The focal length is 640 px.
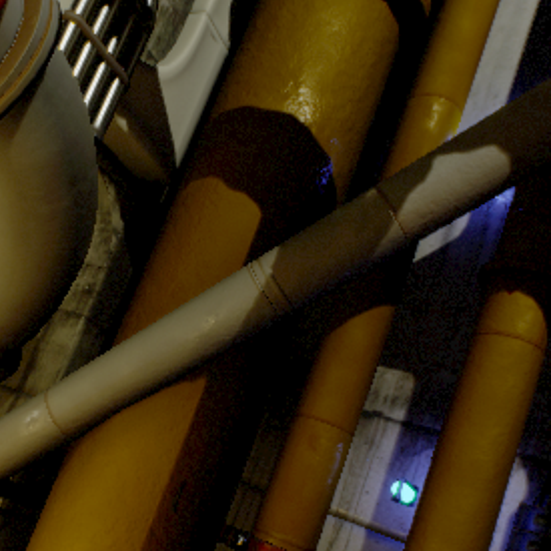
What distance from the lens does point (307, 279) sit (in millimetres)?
2361

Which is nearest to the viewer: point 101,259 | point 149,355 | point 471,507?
point 471,507

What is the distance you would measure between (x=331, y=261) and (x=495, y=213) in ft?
3.69

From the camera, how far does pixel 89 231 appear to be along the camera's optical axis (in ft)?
7.93

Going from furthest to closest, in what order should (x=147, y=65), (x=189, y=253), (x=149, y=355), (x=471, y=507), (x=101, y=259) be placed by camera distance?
(x=101, y=259) > (x=147, y=65) > (x=189, y=253) > (x=149, y=355) > (x=471, y=507)

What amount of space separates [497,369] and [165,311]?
49.1 inches

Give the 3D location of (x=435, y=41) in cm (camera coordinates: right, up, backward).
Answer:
(67, 102, -317)

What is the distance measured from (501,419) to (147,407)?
1.27 metres

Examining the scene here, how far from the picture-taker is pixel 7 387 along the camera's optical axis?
10.2 feet

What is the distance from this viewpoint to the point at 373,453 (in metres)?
2.82

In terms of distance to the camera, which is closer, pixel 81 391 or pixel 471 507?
pixel 471 507

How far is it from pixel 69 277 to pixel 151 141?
0.93 metres

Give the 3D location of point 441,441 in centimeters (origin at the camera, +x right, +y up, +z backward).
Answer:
(57, -60, -239)

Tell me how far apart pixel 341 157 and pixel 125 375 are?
4.65ft

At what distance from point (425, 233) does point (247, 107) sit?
1.06 metres

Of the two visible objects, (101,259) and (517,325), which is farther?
(101,259)

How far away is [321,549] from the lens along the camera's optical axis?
270 cm

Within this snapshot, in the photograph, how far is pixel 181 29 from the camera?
3.36 m

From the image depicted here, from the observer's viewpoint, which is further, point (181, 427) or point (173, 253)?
point (173, 253)

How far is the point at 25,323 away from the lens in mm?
2532

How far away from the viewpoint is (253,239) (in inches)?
108

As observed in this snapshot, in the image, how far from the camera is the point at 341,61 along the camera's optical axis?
3095mm

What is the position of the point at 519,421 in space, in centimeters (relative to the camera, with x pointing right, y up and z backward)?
(81, -52, -237)
